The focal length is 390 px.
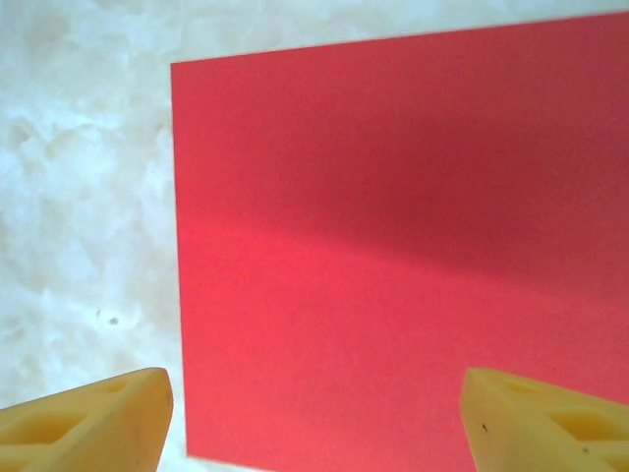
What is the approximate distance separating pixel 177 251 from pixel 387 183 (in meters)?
0.102

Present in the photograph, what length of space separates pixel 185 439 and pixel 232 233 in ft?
0.353

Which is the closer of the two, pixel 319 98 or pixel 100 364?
pixel 319 98

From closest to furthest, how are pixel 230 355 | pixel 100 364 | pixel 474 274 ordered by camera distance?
pixel 474 274, pixel 230 355, pixel 100 364

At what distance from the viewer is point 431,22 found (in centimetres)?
14.4

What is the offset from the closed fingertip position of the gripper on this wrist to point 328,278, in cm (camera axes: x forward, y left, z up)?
(7.1, -0.5, 1.9)

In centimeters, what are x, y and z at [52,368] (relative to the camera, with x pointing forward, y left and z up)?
(20.9, 14.4, -7.0)

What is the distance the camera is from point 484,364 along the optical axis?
152 mm

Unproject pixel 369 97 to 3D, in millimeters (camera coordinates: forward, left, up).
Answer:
(153, -21, 56)

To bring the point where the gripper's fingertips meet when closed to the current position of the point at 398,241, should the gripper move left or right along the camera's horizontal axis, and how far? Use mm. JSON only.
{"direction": "right", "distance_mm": 33}

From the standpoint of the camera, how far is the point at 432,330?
0.510ft

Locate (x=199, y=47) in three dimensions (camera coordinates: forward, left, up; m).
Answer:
(0.169, 0.051, 0.085)

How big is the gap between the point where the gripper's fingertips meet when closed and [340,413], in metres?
0.087

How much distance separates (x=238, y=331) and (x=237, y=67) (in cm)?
11.7

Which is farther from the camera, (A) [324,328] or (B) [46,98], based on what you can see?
(B) [46,98]

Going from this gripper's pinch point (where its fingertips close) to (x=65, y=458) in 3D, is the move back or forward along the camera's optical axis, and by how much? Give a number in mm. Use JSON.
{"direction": "back", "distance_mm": 37}

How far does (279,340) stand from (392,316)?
0.052 metres

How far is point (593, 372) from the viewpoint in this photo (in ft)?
0.466

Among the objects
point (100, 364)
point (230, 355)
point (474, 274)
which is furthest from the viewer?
point (100, 364)

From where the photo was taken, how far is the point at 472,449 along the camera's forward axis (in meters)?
0.088

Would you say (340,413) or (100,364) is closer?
(340,413)

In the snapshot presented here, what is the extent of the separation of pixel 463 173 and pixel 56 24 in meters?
0.203

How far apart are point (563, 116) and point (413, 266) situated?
0.250ft

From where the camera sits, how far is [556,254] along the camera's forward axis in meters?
0.141

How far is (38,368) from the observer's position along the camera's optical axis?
0.696 feet

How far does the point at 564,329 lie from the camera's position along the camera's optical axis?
0.143 m

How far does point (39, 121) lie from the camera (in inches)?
7.66
